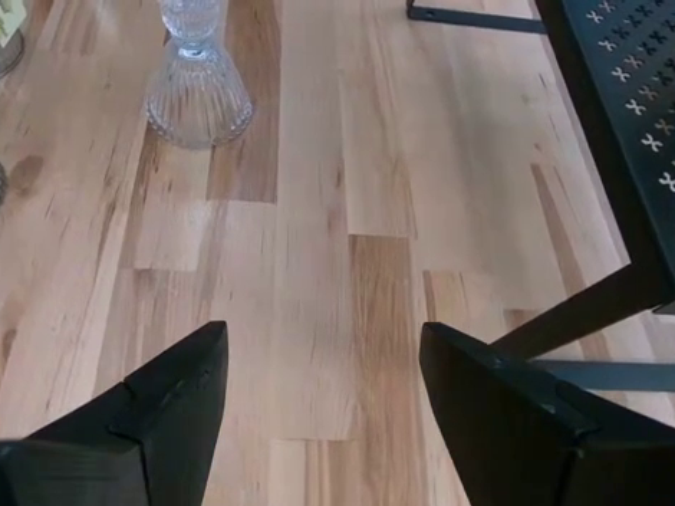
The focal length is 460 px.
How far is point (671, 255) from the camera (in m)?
0.133
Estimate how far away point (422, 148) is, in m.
0.326
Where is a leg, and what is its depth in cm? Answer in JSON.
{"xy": [626, 293], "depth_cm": 14.5}
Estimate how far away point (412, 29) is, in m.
0.385
